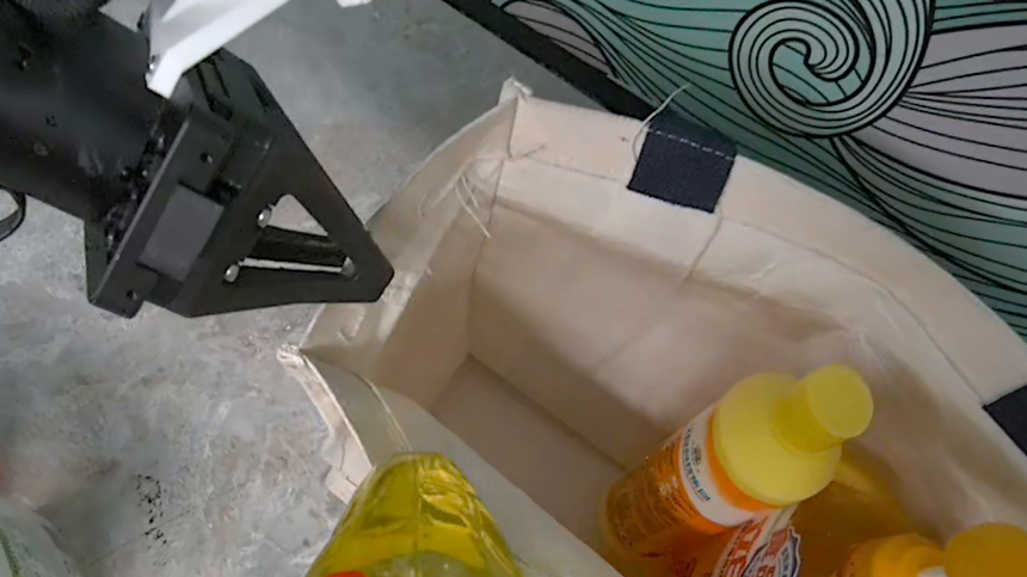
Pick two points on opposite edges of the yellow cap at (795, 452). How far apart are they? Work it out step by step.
Actual size ≈ 5.1 cm
Edges: (786, 375), (802, 501)
Size in the image = √((802 - 786)² + (501 - 375)²) = 127 px
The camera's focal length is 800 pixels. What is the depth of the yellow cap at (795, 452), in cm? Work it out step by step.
Depth = focal length · actual size / size in the image = 800 · 5.1 / 127 = 32.1 cm
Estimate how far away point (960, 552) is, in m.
0.279
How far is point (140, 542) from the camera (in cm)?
50.5
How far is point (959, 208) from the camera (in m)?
0.566
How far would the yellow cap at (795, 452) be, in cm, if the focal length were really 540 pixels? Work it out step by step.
Depth = focal length · actual size / size in the image = 540 · 5.1 / 127 = 21.7 cm
